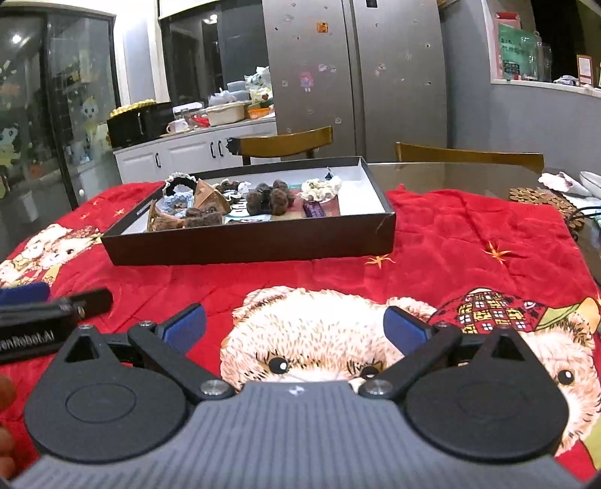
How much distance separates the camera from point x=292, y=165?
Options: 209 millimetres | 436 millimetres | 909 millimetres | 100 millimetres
436 millimetres

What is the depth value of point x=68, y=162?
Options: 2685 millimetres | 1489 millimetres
1489 millimetres

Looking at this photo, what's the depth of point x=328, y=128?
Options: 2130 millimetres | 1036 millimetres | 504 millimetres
1036 millimetres

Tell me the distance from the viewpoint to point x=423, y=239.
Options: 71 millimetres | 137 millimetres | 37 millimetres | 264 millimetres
264 millimetres

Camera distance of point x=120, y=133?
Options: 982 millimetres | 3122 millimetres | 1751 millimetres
1751 millimetres

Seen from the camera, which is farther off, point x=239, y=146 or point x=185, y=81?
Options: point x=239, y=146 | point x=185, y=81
point x=185, y=81

